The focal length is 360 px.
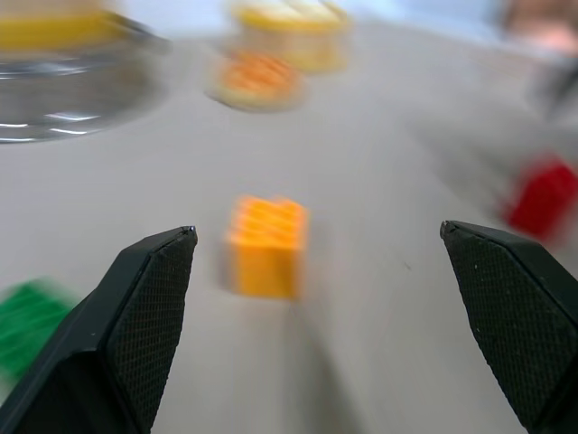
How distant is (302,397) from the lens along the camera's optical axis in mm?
142

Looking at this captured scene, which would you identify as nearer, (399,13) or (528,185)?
(528,185)

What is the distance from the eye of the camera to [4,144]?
0.289 m

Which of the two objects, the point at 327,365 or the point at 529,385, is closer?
the point at 529,385

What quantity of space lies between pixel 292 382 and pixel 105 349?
107mm

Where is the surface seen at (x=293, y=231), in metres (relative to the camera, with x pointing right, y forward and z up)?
(0.002, 0.168, -0.006)

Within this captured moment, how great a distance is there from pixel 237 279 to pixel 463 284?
0.108m

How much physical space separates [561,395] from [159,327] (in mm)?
76

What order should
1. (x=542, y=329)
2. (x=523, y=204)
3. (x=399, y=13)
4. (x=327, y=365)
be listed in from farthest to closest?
(x=399, y=13), (x=523, y=204), (x=327, y=365), (x=542, y=329)

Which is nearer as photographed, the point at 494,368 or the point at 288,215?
the point at 494,368

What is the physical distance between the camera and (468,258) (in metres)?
0.089

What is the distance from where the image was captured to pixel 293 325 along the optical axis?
0.172 meters

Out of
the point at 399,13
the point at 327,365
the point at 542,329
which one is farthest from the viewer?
the point at 399,13

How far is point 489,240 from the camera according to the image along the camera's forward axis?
81mm

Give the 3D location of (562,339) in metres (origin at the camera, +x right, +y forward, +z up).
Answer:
(0.046, 0.060, -0.021)

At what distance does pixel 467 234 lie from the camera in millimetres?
90

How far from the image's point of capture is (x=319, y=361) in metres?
0.157

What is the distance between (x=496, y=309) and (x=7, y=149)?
14.08 inches

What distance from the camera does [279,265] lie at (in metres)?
0.166

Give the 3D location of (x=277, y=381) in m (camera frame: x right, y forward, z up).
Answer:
(-0.005, 0.147, -0.067)

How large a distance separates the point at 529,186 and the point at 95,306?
0.235 m

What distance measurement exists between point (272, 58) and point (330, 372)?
330mm

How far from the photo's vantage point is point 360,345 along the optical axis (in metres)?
0.163
